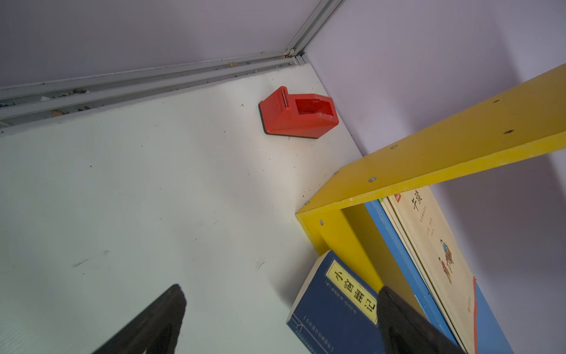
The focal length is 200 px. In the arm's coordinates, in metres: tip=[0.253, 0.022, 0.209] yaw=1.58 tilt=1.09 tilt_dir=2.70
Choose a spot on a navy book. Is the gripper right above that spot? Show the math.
Navy book: pixel (333, 316)
Where the gripper would land: (174, 287)
Gap right in the image ≈ 0.174 m
Gap up in the image ≈ -0.032 m
Image right, in the arm's axes = (cos(yaw), sin(yaw)) = (cos(1.58), sin(1.58)) = (-0.009, 1.000)
Image up, in the arm's axes = (-sin(yaw), cos(yaw)) = (-1.000, -0.009)
Move = gap right × image right + gap up × image up = 0.174 × (-0.009, 1.000) + (-0.032) × (-1.000, -0.009) = (0.030, 0.174) m
New position = tip + move = (0.253, 0.022) + (0.030, 0.174) = (0.283, 0.196) m
Distance to move = √(0.030² + 0.174²) = 0.177 m
Lined up (within 0.02 m)? 0.177 ≥ 0.02, so no
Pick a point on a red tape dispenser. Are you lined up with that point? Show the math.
Red tape dispenser: pixel (303, 116)
Where the gripper would land: (174, 287)
Gap right in the image ≈ 0.137 m
Gap up in the image ≈ 0.256 m
Image right, in the arm's axes = (cos(yaw), sin(yaw)) = (cos(1.58), sin(1.58)) = (-0.009, 1.000)
Image up, in the arm's axes = (-sin(yaw), cos(yaw)) = (-1.000, -0.009)
Move = gap right × image right + gap up × image up = 0.137 × (-0.009, 1.000) + 0.256 × (-1.000, -0.009) = (-0.257, 0.135) m
New position = tip + move = (0.253, 0.022) + (-0.257, 0.135) = (-0.004, 0.157) m
Distance to move = √((-0.257)² + 0.135²) = 0.290 m
Lined up (within 0.02 m)? 0.290 ≥ 0.02, so no
